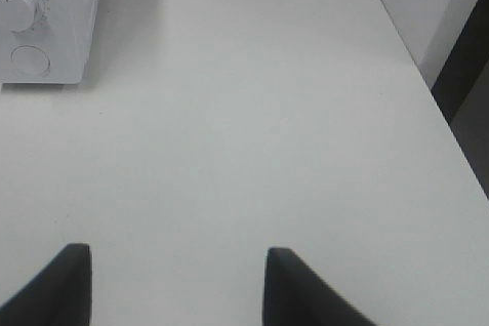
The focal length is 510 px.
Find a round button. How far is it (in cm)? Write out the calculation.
Position in the image: (30, 59)
Opposite edges: (11, 61), (49, 61)
Size in the image = 49 − 11 = 38 px
True size ≈ 3.5 cm
Depth = focal length × true size ÷ size in the image = 510 × 3.5 ÷ 38 = 47.0 cm
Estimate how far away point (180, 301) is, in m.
0.373
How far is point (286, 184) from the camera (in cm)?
44.5
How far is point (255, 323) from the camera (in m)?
0.363
